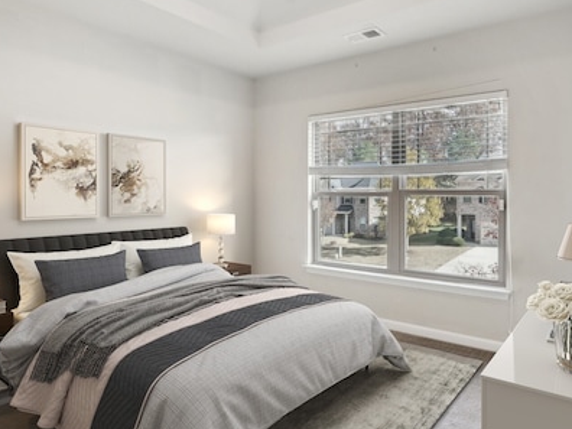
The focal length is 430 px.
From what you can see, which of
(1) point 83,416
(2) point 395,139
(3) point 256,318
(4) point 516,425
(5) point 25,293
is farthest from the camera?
(2) point 395,139

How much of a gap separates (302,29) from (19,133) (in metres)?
2.45

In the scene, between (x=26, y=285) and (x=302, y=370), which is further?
(x=26, y=285)

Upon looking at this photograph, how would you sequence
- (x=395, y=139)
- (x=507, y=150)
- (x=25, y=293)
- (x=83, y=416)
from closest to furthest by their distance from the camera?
(x=83, y=416) < (x=25, y=293) < (x=507, y=150) < (x=395, y=139)

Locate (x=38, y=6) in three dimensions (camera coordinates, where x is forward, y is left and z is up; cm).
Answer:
(321, 190, 160)

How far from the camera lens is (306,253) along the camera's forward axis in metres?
4.73

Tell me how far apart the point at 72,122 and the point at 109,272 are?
4.30ft

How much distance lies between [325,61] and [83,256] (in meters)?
2.98

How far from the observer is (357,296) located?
4375 mm

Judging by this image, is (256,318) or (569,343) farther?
(256,318)

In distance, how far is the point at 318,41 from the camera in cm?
383

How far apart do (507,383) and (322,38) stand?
3206 mm

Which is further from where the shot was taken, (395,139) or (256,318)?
(395,139)

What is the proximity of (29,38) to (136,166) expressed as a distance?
50.3 inches

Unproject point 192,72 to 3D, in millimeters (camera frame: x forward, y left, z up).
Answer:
(4365, 966, 1473)

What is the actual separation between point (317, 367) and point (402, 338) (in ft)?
5.67

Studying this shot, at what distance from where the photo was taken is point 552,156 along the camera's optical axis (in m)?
3.25

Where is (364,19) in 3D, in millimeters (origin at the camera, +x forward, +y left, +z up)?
(3382, -633, 1575)

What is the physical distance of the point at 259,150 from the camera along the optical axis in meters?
5.06

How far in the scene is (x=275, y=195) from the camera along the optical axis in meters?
4.94

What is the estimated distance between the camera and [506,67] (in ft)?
11.2

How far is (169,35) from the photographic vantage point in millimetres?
3731

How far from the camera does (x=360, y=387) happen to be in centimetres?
287
